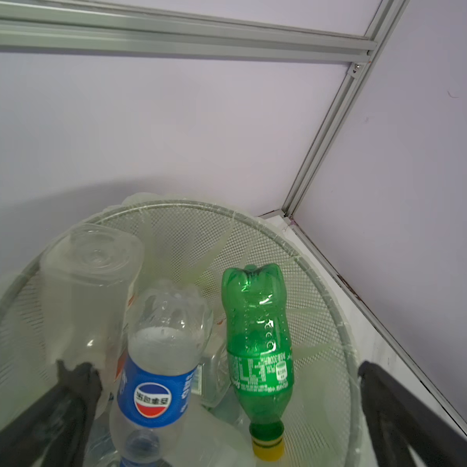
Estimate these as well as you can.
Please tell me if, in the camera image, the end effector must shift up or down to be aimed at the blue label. Head down to aim at the blue label.
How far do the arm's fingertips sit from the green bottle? approx 13.8 centimetres
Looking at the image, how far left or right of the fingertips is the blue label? 5.1 centimetres to the left to line up with the blue label.
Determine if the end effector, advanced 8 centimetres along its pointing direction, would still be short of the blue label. no
